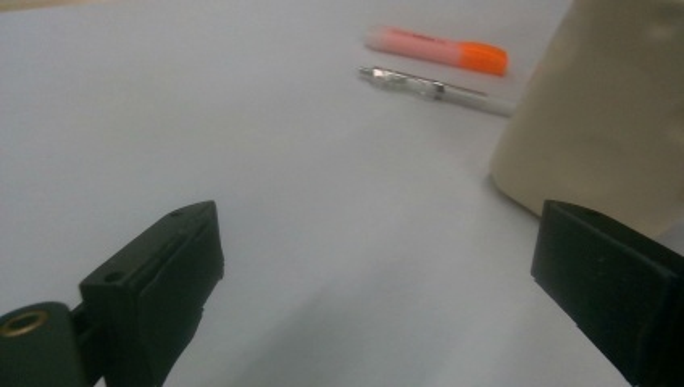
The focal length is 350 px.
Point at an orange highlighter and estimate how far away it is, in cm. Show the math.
Pixel: (478, 57)
Opposite edges: (367, 35), (507, 62)
Apparent span = √((507 − 367)² + (62 − 35)²) = 143 px
Real span ≈ 11.7 cm
Distance from the camera = focal length × real span ÷ apparent span = 350 × 11.7 ÷ 143 = 28.6 cm
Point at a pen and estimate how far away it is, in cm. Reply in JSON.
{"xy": [391, 79], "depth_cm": 25.5}
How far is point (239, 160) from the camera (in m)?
0.196
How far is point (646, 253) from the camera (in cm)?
6.2
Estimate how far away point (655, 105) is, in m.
0.124
